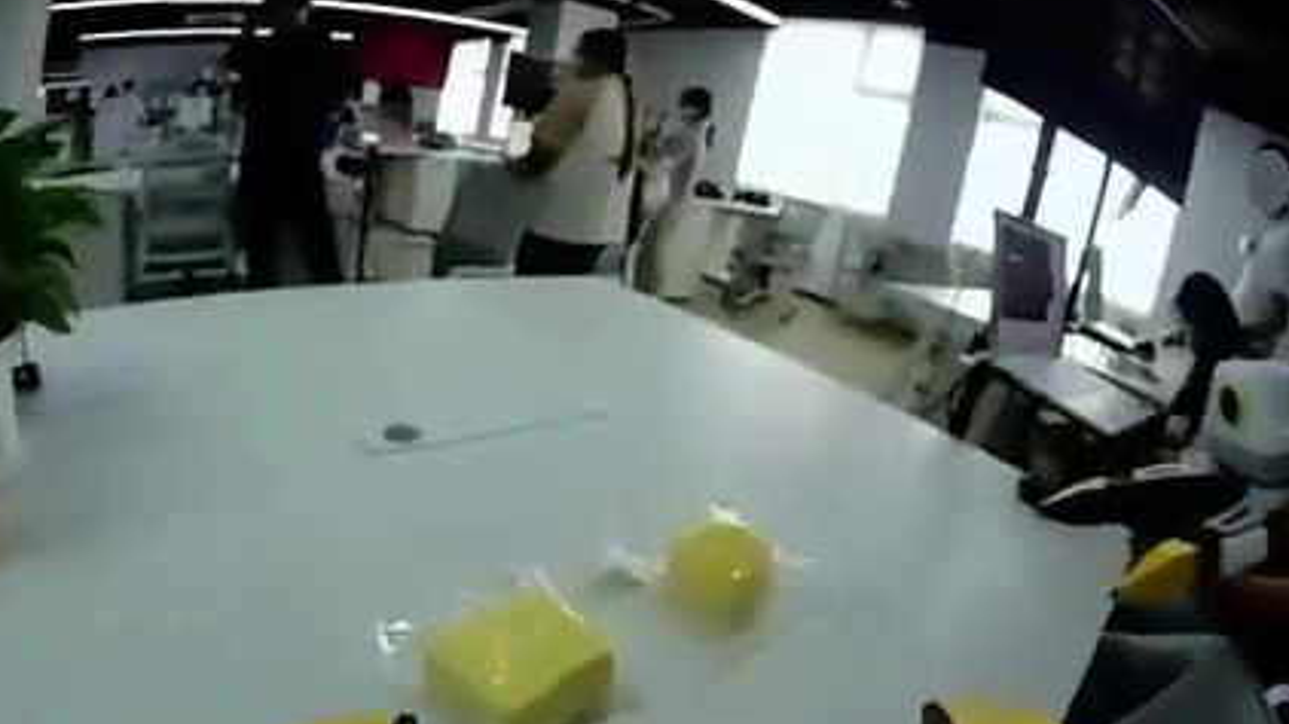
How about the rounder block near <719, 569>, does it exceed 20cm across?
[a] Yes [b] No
b

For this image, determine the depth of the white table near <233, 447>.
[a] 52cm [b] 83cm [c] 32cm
a

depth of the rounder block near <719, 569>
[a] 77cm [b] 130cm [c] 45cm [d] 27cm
c

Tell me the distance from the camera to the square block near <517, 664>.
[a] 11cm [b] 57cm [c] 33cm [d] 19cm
c

